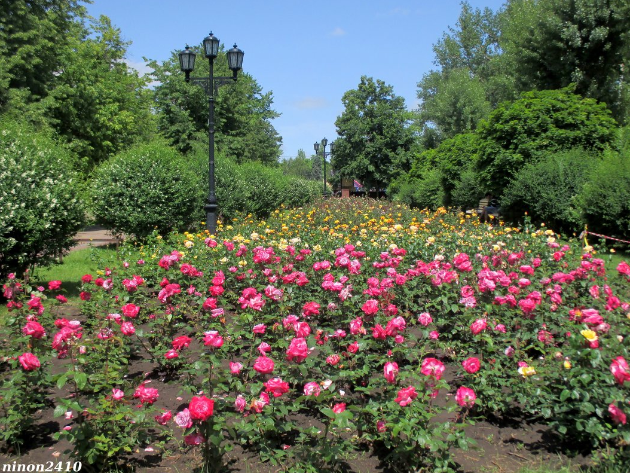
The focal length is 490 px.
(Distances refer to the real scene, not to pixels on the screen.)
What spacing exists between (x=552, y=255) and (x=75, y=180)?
6.72 meters

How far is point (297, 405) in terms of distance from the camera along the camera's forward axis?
9.17 ft

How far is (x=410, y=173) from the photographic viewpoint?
34293mm

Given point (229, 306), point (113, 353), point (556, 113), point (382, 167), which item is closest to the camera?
point (113, 353)

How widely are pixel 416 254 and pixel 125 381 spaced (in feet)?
12.3

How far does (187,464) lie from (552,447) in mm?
2230

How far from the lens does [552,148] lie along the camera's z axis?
14.1 m

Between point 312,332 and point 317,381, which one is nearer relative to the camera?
point 317,381

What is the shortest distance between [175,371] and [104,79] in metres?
27.3

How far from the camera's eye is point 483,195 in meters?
19.9

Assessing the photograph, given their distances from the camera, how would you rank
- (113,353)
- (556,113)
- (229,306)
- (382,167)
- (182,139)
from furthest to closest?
(382,167), (182,139), (556,113), (229,306), (113,353)

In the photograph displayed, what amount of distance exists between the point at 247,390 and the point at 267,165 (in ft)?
140

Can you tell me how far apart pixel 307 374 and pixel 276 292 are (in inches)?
38.9

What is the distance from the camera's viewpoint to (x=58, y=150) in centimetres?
760

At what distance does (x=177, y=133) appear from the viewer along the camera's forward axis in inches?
1156

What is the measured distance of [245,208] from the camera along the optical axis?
19.0 m

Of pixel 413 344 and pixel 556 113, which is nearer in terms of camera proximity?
pixel 413 344

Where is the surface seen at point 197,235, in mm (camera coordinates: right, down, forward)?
(-1997, -10, 8268)

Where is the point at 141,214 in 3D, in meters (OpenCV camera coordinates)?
(-4.20, -0.52, 11.78)

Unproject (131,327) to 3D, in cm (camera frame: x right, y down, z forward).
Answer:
(-129, 64, 342)

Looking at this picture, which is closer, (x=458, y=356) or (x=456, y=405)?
(x=456, y=405)

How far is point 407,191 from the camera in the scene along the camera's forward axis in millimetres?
30096

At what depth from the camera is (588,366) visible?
2.79 metres
